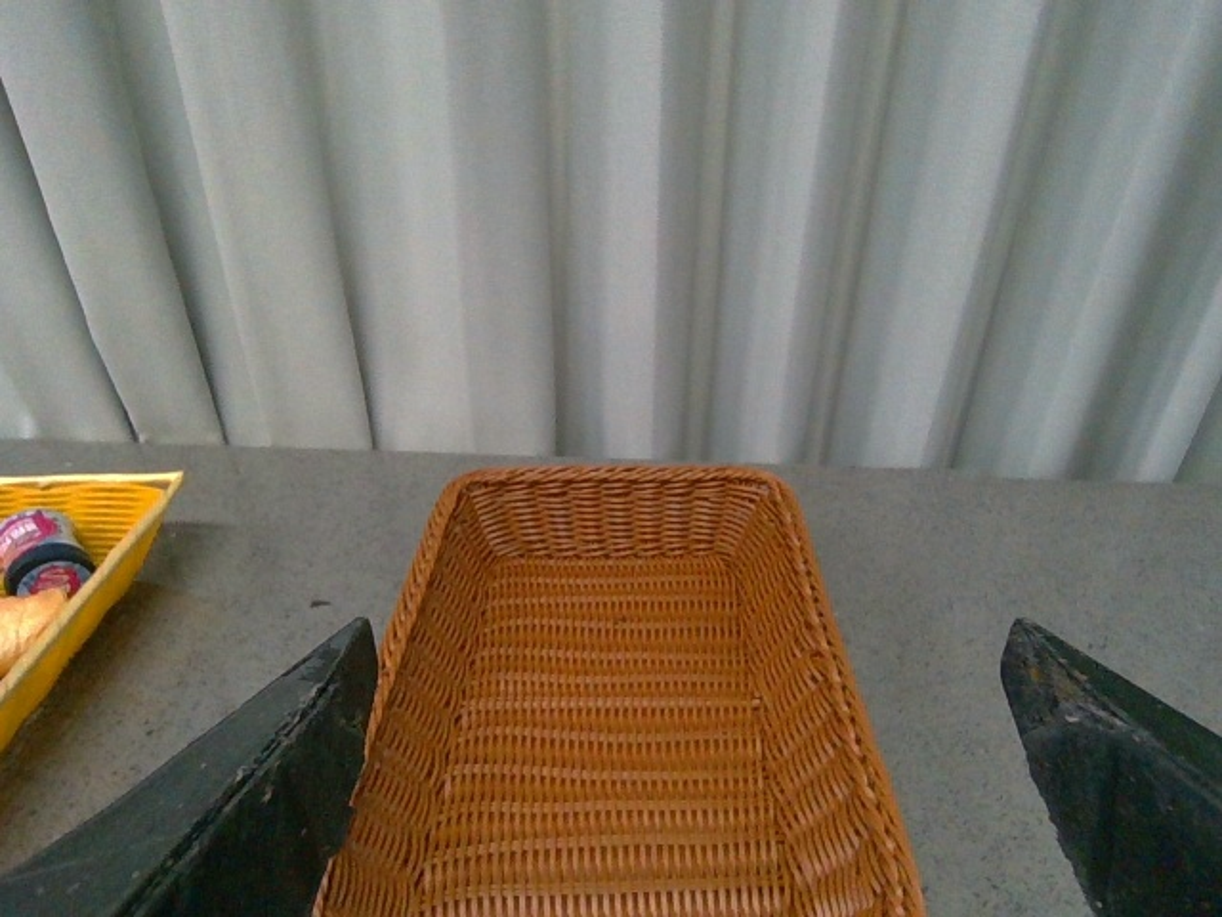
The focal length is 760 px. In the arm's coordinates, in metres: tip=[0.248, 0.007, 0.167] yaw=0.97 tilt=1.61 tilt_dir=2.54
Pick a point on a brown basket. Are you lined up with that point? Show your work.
Brown basket: pixel (617, 726)
Going straight down, the gripper lands: below the picture
Error right in the picture ≈ -0.010 m
Error up in the picture ≈ 0.231 m
Picture right, in the arm's axes = (cos(yaw), sin(yaw)) = (cos(0.97), sin(0.97)) = (0.565, 0.825)
Picture up, in the arm's axes = (-sin(yaw), cos(yaw)) = (-0.825, 0.565)
Move = error right * picture right + error up * picture up = -0.010 * (0.565, 0.825) + 0.231 * (-0.825, 0.565) = (-0.196, 0.122) m
New position = tip + move = (0.248, 0.007) + (-0.196, 0.122) = (0.052, 0.129) m
Length of the move = sqrt((-0.196)^2 + 0.122^2) = 0.231 m
Lined up (within 0.02 m)? 0.231 >= 0.02, so no
